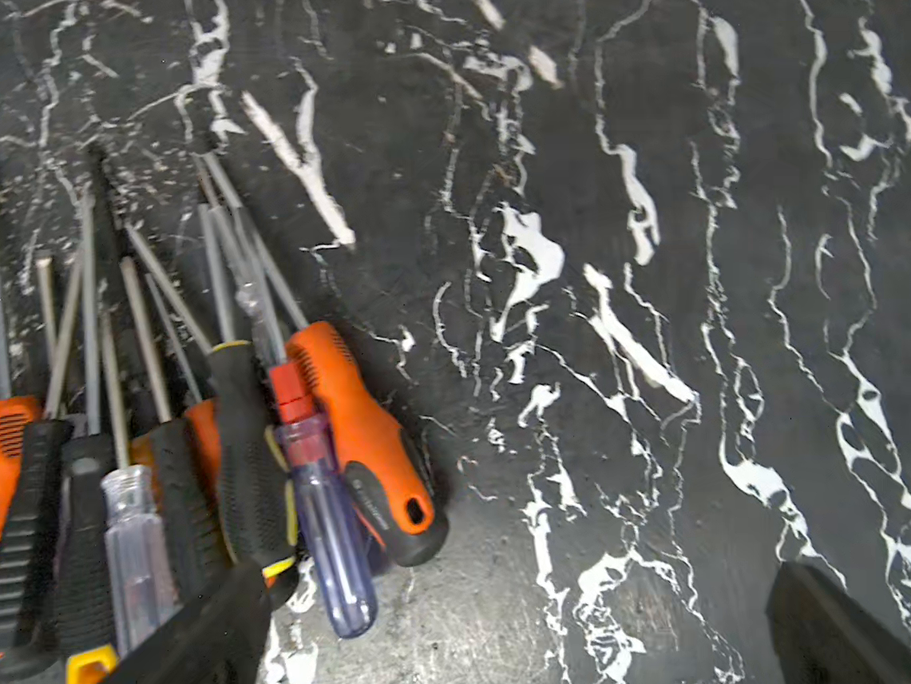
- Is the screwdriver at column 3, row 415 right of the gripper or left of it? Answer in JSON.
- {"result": "left"}
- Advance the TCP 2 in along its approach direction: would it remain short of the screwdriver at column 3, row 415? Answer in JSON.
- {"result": true}
